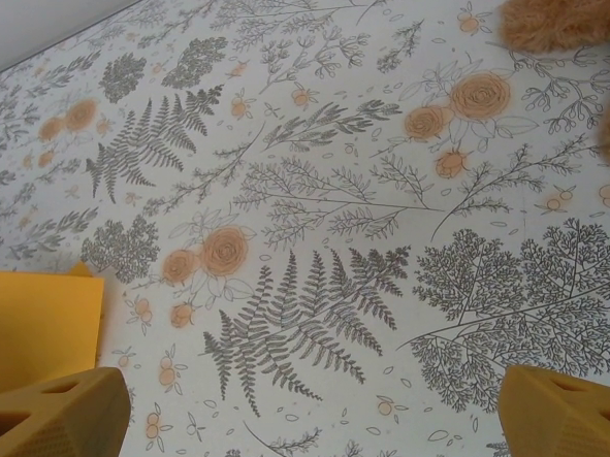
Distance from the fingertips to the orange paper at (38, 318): 11.9 in.
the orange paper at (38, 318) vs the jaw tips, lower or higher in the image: Higher.
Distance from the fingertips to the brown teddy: 11.0 in.
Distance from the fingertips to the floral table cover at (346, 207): 8.1 in.
